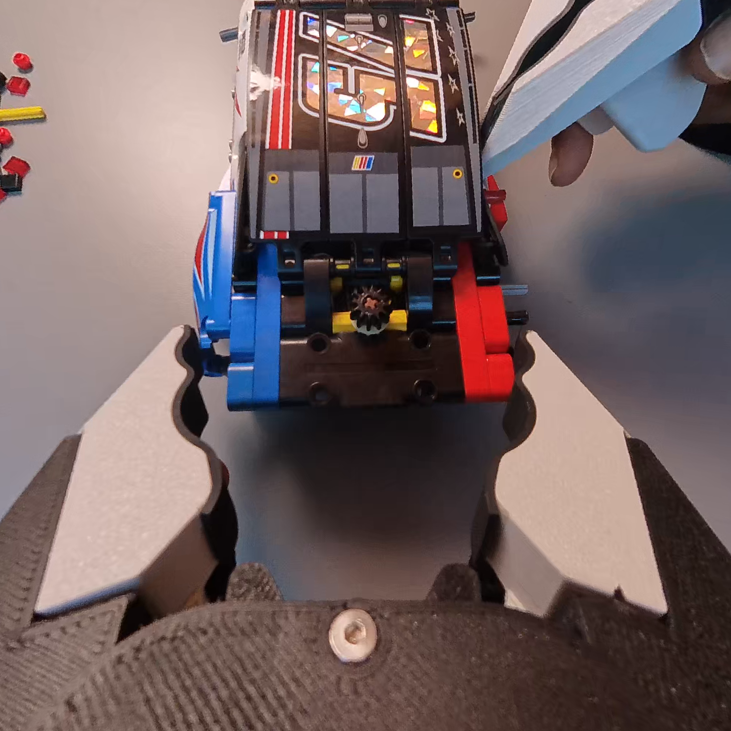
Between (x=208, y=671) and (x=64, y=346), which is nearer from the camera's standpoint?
(x=208, y=671)

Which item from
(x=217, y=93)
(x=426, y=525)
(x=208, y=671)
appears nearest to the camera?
(x=208, y=671)

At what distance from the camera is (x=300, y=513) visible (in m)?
0.156

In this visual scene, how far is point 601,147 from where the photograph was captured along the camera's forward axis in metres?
0.211

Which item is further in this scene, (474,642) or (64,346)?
(64,346)

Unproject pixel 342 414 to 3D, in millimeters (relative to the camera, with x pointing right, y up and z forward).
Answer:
(-9, -20, 167)

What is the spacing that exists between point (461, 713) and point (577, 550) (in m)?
0.032

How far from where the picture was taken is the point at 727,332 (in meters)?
0.185

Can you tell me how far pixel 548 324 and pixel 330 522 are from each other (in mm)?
127

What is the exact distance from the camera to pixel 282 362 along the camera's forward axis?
0.401ft

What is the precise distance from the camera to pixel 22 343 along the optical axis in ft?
0.552

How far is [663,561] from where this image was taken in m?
0.064

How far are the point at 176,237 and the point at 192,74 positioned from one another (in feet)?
0.326

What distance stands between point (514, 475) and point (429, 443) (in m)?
0.089

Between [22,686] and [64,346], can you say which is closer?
[22,686]

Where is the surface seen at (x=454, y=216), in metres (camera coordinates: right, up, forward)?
(0.027, 0.045, 0.122)

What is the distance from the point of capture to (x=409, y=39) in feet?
0.427

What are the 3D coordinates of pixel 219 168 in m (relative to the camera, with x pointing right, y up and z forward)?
(-0.072, 0.098, 0.197)

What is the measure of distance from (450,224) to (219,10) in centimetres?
21.9

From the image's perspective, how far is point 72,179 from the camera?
191mm

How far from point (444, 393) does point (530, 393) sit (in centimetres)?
2.9

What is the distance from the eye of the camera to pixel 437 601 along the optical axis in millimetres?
58

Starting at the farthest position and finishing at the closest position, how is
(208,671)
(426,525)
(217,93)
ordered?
(217,93), (426,525), (208,671)
